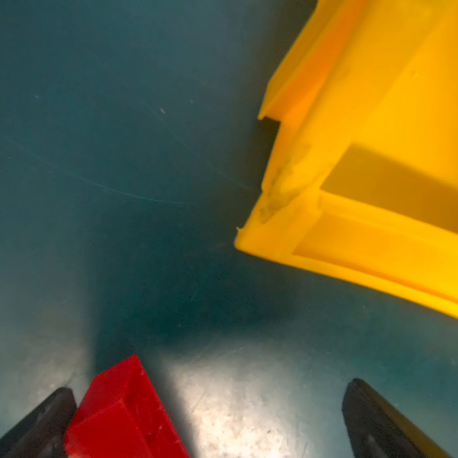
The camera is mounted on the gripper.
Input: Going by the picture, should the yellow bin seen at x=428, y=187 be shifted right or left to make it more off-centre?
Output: Right.
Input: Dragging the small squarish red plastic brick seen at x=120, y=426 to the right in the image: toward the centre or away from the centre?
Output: Toward the centre.
